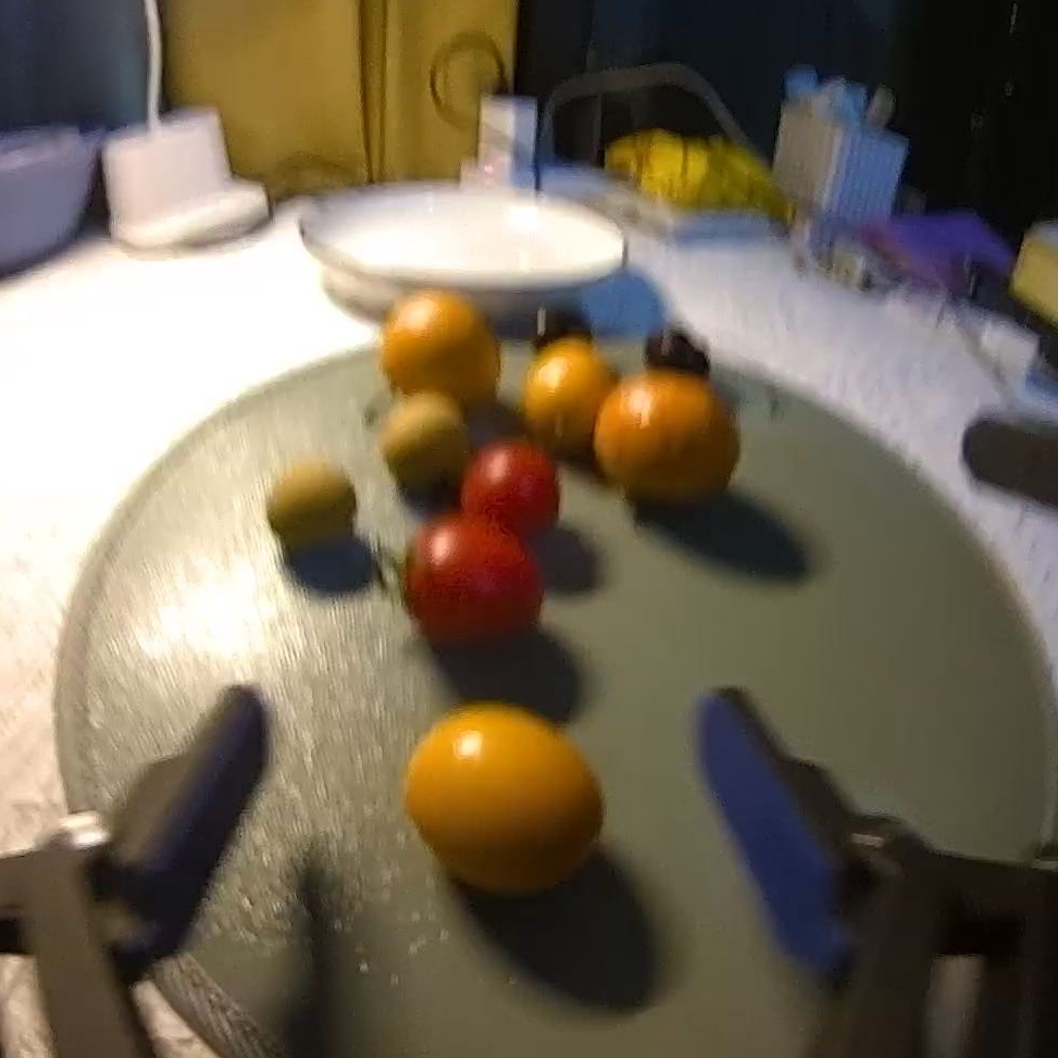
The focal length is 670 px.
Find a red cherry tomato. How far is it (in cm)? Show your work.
Position in the image: (512, 478)
Endpoints: (468, 465), (558, 504)
Apparent span = sqrt((558 - 468)**2 + (504 - 465)**2) = 98 px
True span ~ 2.7 cm
Distance from the camera = focal length * true span / apparent span = 670 * 2.7 / 98 = 18.5 cm
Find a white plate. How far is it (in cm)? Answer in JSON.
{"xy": [506, 248], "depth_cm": 37.9}
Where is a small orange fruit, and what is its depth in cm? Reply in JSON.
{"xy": [567, 385], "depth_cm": 21.0}
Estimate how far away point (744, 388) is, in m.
0.28
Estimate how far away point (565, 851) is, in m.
0.10
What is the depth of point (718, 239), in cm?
45.6
